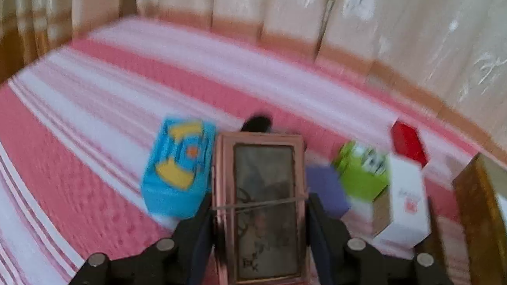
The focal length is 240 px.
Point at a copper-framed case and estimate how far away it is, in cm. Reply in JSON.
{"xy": [233, 146], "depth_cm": 10.4}
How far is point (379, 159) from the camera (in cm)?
17.8
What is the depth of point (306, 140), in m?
0.224
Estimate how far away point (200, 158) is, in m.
0.142
